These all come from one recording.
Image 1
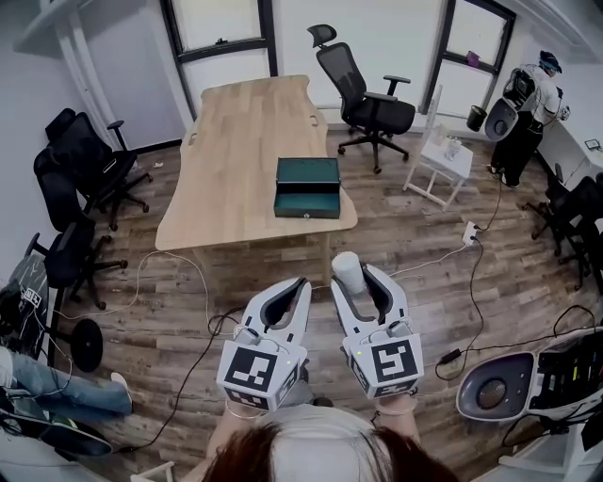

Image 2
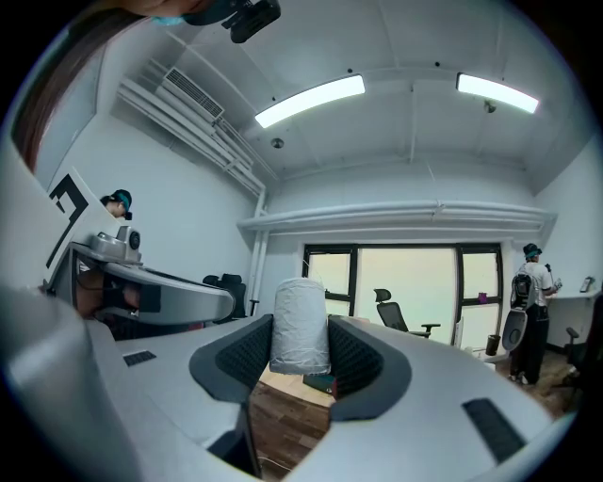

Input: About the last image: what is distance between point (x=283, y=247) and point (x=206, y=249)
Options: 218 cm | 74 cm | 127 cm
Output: 127 cm
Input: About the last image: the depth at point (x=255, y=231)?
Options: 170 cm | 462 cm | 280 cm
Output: 280 cm
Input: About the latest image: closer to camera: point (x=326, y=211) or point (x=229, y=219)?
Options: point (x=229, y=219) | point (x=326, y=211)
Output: point (x=326, y=211)
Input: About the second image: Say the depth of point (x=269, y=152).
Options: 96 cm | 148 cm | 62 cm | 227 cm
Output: 227 cm
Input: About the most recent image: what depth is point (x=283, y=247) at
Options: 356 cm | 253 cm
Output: 253 cm
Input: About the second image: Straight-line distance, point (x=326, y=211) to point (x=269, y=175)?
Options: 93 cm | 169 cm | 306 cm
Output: 169 cm
